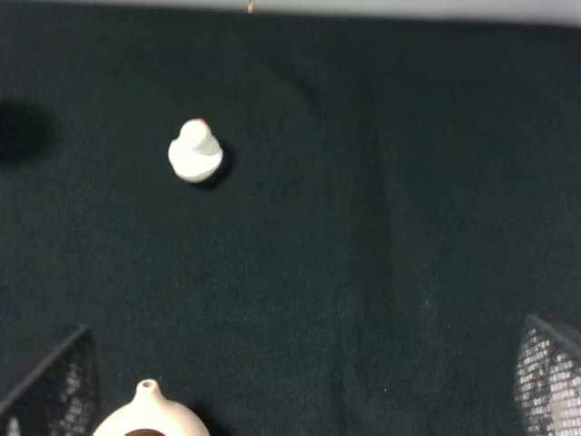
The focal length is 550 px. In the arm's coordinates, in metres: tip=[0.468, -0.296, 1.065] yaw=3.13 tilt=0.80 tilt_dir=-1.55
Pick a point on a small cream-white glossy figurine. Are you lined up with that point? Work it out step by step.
Small cream-white glossy figurine: pixel (150, 415)
Where the gripper would land if it went straight down: (294, 426)
Offset right in the image: about -0.094 m
Offset up in the image: about 0.005 m
Image right, in the arm's axes = (cos(yaw), sin(yaw)) = (cos(3.13), sin(3.13)) = (-1.000, 0.012)
Image up, in the arm's axes = (-sin(yaw), cos(yaw)) = (-0.012, -1.000)
Move = offset right * image right + offset up * image up = -0.094 * (-1.000, 0.012) + 0.005 * (-0.012, -1.000) = (0.094, -0.006) m
Target = tip + move = (0.468, -0.296) + (0.094, -0.006) = (0.562, -0.302) m
Length of the move = sqrt(0.094^2 + (-0.006)^2) = 0.094 m
Lined up (within 0.02 m)? 0.094 >= 0.02, so no
